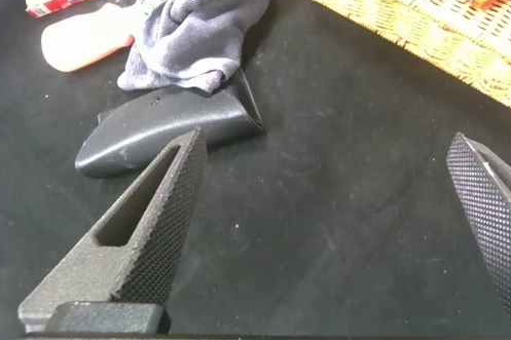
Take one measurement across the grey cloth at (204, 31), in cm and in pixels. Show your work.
True size: about 8.8 cm
Edge pixels: (153, 11), (240, 46)
Size in the image = sqrt((240 - 153)^2 + (46 - 11)^2) = 94 px
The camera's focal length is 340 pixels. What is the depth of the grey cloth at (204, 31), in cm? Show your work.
Distance = focal length * true size / size in the image = 340 * 8.8 / 94 = 31.8 cm
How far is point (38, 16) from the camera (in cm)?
40.4
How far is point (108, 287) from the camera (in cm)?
7.0
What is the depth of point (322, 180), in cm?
29.9
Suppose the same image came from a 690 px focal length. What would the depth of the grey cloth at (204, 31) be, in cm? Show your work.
Distance = focal length * true size / size in the image = 690 * 8.8 / 94 = 64.6 cm
